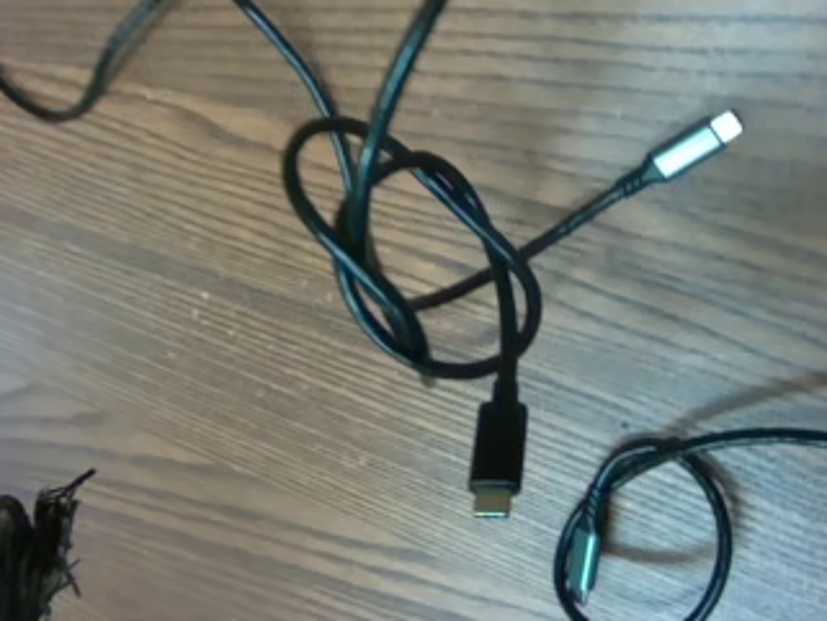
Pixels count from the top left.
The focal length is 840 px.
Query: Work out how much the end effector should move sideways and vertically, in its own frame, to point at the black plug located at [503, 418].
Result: 0.8 centimeters right, 5.0 centimeters down
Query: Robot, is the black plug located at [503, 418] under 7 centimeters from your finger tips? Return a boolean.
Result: false
